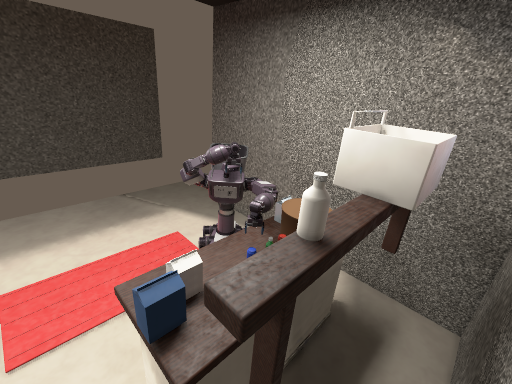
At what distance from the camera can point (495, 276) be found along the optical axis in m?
1.99

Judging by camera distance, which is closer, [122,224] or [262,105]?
[262,105]

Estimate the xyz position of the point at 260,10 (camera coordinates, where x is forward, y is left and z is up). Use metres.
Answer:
(2.987, -0.054, 2.184)

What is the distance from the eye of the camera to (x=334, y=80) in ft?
8.37

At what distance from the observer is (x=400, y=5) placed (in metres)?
2.04

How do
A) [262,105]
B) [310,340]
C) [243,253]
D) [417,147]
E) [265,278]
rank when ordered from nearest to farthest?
[265,278] → [417,147] → [243,253] → [310,340] → [262,105]

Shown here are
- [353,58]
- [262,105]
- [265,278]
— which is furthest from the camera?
[262,105]

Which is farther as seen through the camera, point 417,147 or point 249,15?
point 249,15

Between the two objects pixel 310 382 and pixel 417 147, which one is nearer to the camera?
pixel 417 147

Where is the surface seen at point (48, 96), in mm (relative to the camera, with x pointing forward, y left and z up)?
(4737, 3960, 1822)

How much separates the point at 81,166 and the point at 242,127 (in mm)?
4118

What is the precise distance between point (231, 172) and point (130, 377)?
1.68m

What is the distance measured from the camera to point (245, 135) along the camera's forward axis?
364.9 centimetres

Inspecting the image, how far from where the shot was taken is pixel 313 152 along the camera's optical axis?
2914 millimetres

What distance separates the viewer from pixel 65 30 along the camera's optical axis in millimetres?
4609

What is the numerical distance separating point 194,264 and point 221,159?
29.81 inches

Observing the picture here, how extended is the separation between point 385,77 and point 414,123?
488 mm

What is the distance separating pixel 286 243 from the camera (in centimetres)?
79.0

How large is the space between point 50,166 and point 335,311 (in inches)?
233.16

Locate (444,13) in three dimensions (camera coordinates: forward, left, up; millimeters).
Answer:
(1861, -1414, 1339)

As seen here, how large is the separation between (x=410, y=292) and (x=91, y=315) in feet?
9.85

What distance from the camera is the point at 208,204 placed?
4361 millimetres

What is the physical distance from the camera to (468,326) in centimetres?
214.5
